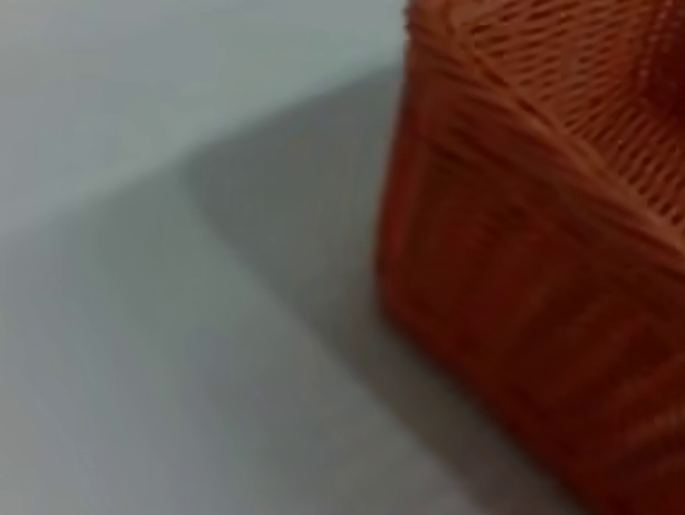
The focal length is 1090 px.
Please report the distance between the lens and the spot at x=428, y=400.
about 14.9 in

The spot at x=455, y=348 further away than the spot at x=123, y=49?
no

What's the depth of the spot at x=150, y=17 in this frame?
about 17.4 in

Need depth of the spot at x=486, y=325 from the camera.
about 13.8 in

How far does the camera sit from the spot at x=135, y=276?
about 14.1 in

Report the depth value at the spot at x=389, y=225.
about 14.2 in

Now find how far the spot at x=135, y=276 is from the spot at x=486, y=325.
about 4.5 in

